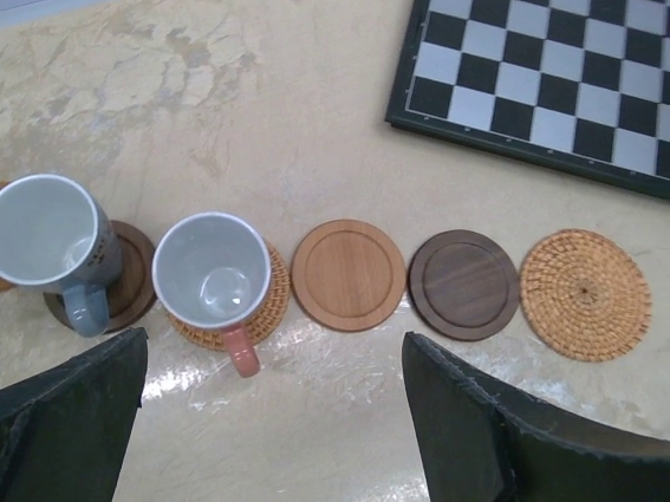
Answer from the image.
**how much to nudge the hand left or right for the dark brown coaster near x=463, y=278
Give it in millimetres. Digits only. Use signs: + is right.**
+139

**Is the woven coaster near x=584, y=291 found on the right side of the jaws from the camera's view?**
yes

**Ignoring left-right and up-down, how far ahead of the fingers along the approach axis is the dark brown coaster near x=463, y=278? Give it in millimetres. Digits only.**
153

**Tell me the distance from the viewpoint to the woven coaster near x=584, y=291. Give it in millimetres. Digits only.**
367

